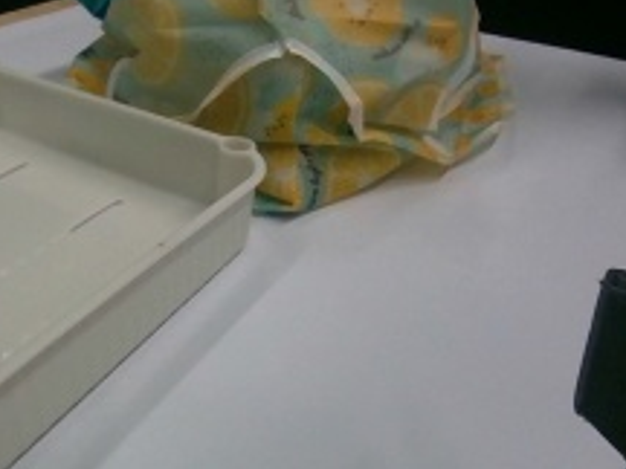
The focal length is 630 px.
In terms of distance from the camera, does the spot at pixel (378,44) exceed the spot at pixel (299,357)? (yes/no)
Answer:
Yes.
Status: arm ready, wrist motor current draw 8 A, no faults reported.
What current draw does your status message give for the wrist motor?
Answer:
8 A
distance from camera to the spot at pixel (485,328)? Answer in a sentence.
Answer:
Measured from the camera, the spot at pixel (485,328) is 262 mm away.
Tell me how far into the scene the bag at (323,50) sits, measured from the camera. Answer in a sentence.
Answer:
Relative to the camera, the bag at (323,50) sits at a depth of 303 mm.
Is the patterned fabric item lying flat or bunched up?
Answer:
Bunched up
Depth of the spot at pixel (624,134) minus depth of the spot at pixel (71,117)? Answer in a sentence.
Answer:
With the spot at pixel (71,117) set to zero depth, the spot at pixel (624,134) sits at 133 mm.
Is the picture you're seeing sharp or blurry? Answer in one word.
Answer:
Blurry
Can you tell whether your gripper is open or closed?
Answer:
No, too little of my gripper can be made out in this view to tell whether it is open or closed.
